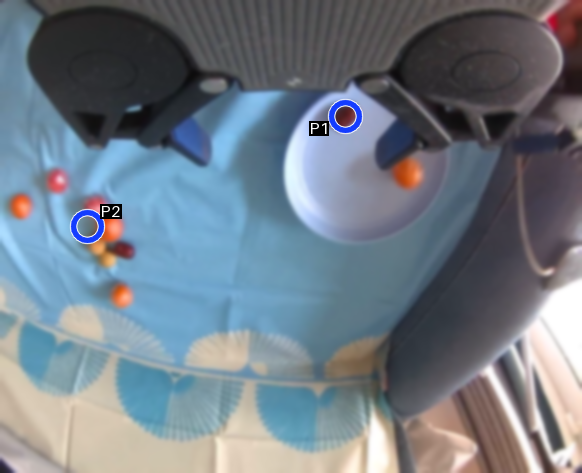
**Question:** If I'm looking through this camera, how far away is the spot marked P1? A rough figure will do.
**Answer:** Approx. 25 centimeters

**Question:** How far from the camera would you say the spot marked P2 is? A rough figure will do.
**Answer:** Approx. 30 centimeters

